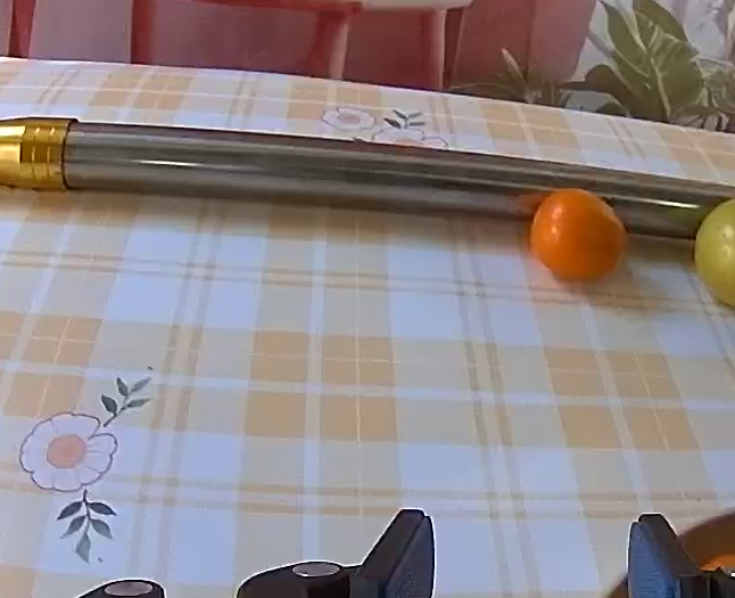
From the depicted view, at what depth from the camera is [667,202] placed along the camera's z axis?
360 mm

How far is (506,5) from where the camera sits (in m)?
0.74

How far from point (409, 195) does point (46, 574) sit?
0.697ft

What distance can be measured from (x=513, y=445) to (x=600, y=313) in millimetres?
83

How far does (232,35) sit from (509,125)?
0.40 m

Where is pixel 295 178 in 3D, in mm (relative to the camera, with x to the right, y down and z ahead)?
(-31, -50, 354)

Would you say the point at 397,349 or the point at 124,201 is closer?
the point at 397,349

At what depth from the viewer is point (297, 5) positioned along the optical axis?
737 millimetres

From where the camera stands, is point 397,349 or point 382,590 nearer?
point 382,590

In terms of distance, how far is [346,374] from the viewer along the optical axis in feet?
0.95

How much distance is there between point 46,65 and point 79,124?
15.2 cm

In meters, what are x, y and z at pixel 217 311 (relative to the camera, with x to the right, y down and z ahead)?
(-0.055, 0.004, 0.309)

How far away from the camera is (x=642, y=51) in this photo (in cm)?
74.8

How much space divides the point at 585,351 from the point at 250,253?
0.14 m

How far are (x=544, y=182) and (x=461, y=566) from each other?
183 mm

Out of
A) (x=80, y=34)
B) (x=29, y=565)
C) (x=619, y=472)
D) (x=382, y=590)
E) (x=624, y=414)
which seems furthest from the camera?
(x=80, y=34)

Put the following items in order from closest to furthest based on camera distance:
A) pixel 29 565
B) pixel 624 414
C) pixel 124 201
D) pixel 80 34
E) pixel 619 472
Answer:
pixel 29 565
pixel 619 472
pixel 624 414
pixel 124 201
pixel 80 34

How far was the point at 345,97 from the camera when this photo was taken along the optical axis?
1.492 ft

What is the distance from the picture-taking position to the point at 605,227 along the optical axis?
32.9cm

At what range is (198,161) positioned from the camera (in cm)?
35.0

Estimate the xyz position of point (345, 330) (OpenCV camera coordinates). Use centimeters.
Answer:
(-0.8, 1.1, 30.7)

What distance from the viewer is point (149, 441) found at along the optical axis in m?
0.26
